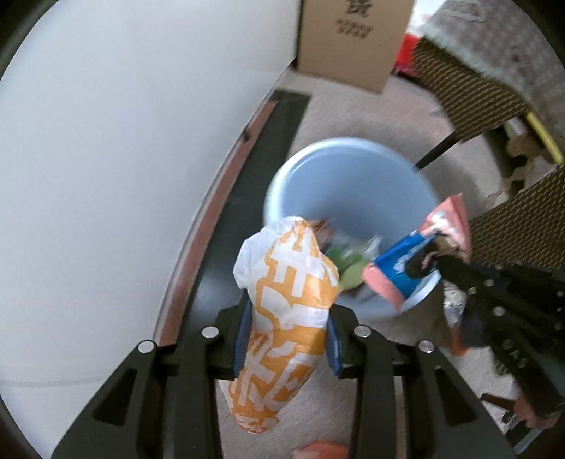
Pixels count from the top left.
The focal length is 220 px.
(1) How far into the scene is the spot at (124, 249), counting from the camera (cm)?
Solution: 18.8
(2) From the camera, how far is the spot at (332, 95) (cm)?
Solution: 84.5
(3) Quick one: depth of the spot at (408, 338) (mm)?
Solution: 468
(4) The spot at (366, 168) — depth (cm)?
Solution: 34.9
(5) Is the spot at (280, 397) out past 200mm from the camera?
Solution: no
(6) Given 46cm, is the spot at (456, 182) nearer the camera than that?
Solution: no
